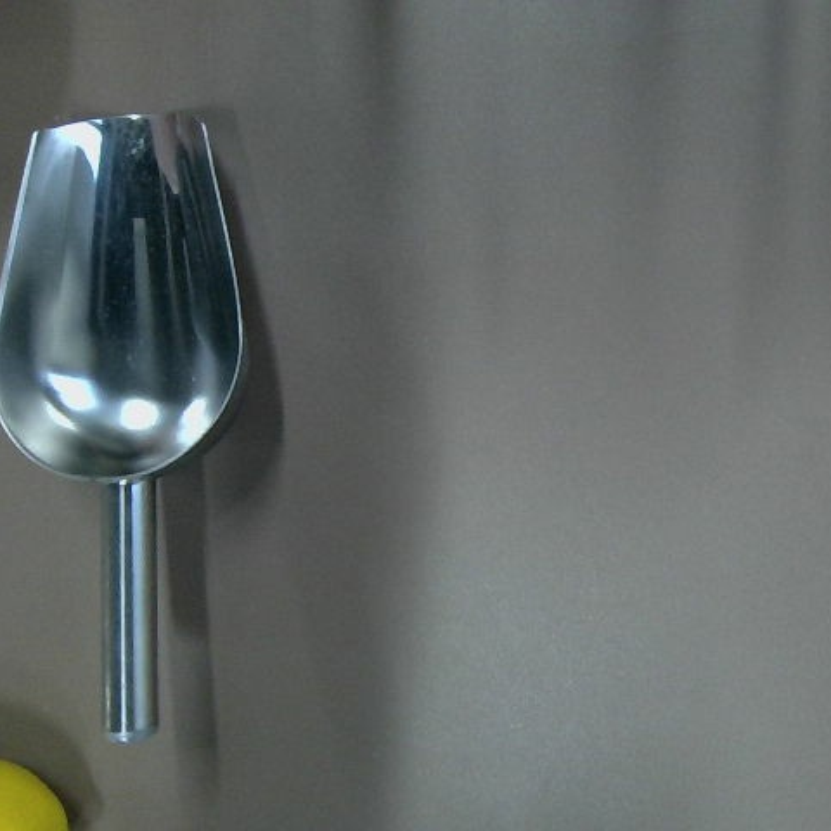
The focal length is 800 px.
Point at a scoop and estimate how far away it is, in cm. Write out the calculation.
Position in the image: (116, 295)
Opposite edges: (106, 119), (131, 740)
Size in pixels = √((131 − 106)² + (740 − 119)²) = 622 px
Physical size ≈ 23.5 cm
Distance from the camera = focal length × physical size ÷ size in pixels = 800 × 23.5 ÷ 622 = 30.2 cm
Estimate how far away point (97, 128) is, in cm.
31.0
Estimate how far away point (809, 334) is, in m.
0.319
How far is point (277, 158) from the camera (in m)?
0.324
